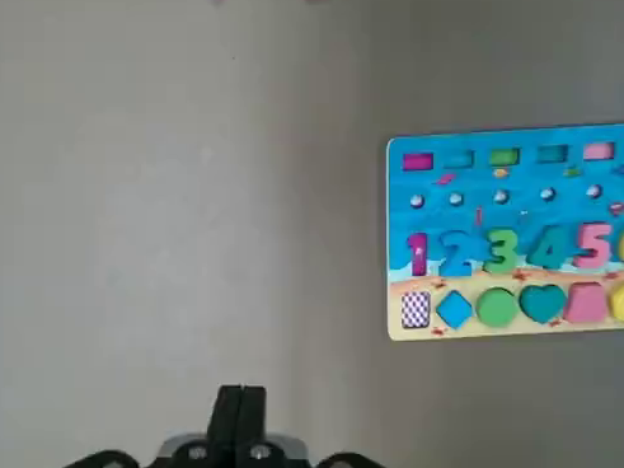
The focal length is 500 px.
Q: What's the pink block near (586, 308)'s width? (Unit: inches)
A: 1.4 in
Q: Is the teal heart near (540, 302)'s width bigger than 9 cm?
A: No.
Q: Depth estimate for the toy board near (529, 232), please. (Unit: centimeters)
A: The toy board near (529, 232) sits about 41.5 cm away.
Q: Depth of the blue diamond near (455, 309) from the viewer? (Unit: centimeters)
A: It's roughly 43.0 cm from the lens.
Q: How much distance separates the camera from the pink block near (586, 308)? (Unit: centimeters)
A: Roughly 42.8 cm.
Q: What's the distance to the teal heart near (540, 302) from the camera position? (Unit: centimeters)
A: That's 42.5 cm.
